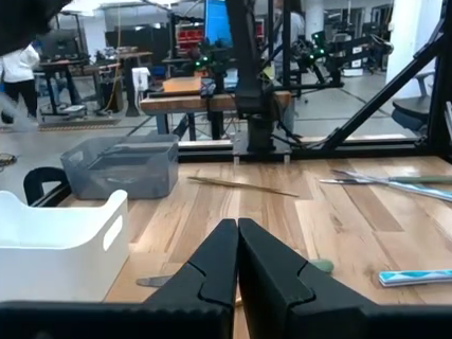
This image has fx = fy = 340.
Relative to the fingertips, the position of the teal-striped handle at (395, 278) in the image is lower.
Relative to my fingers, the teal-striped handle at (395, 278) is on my right.
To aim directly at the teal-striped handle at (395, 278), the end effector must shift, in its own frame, down.
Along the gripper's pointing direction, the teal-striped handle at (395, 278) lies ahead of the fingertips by 19.0 cm.
